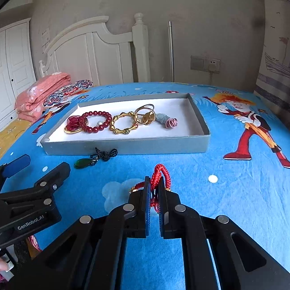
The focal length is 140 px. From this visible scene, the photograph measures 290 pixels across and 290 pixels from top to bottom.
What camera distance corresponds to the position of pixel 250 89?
23.13 inches

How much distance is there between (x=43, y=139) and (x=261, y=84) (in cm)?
74.2

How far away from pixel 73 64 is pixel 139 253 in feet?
4.60

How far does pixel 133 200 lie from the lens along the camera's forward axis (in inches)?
3.44

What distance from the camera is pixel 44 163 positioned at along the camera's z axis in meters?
0.21

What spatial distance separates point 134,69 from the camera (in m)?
0.84

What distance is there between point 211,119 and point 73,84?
37.78 inches

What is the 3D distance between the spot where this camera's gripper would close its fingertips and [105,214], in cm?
6.6

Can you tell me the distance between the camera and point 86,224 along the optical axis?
0.203 ft

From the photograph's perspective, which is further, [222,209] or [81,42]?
[81,42]

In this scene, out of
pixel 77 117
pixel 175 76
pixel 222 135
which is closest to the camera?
pixel 222 135

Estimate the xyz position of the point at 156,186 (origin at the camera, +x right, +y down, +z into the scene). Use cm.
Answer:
(0.9, 3.5, 11.2)

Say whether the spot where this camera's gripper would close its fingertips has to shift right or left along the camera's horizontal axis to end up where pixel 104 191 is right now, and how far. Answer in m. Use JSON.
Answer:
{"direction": "left", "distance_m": 0.061}

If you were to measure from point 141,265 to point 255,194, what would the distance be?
0.15 meters

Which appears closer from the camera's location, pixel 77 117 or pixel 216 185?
pixel 216 185

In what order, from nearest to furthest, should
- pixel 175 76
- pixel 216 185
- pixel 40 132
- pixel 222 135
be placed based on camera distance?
pixel 216 185, pixel 222 135, pixel 40 132, pixel 175 76

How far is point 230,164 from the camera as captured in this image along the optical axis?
0.17 metres

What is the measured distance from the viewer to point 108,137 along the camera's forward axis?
245mm

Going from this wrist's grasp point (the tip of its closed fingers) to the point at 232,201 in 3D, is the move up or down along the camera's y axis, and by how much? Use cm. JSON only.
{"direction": "down", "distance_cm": 2.6}

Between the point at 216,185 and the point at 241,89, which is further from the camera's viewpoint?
the point at 241,89

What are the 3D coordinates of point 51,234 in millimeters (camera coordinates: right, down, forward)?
(-116, 107, 111)

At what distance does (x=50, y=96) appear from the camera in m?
0.72

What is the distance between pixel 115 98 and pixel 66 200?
0.836 ft

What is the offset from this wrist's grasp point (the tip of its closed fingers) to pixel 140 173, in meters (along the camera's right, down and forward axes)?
(-0.015, -0.002, 0.048)

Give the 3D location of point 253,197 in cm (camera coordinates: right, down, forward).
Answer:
(13.3, 6.4, 12.1)

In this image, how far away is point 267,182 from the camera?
129 mm

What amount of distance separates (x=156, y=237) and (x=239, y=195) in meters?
0.11
